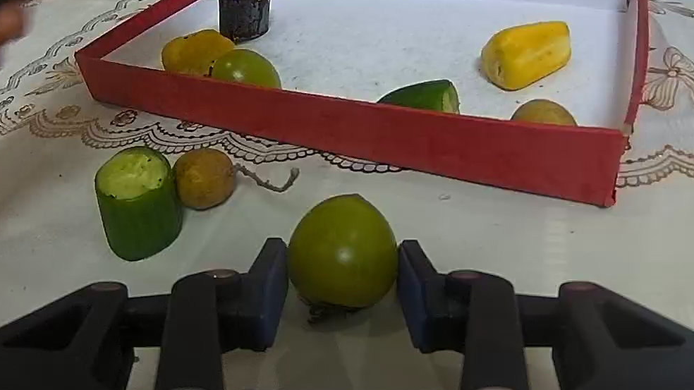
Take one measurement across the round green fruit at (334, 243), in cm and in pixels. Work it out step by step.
True span ≈ 3.1 cm
Opposite edges: (314, 206), (369, 308)
Apparent span = √((369 - 314)² + (308 - 206)²) = 116 px
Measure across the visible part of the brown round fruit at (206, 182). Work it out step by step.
True span ≈ 2.4 cm
Opposite edges: (196, 149), (214, 206)
Apparent span = √((214 - 196)² + (206 - 149)²) = 60 px
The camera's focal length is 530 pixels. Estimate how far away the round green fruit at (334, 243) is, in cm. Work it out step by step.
Distance from the camera = focal length × true span / apparent span = 530 × 3.1 / 116 = 14.2 cm
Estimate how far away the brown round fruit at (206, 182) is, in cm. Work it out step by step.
Distance from the camera = focal length × true span / apparent span = 530 × 2.4 / 60 = 21.2 cm
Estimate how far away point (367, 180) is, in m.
0.214
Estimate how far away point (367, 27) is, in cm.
33.8
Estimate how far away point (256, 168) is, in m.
0.232
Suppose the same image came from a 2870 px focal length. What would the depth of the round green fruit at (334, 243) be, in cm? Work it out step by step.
Distance from the camera = focal length × true span / apparent span = 2870 × 3.1 / 116 = 76.7 cm
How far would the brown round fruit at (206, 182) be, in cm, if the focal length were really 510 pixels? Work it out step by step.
Distance from the camera = focal length × true span / apparent span = 510 × 2.4 / 60 = 20.4 cm
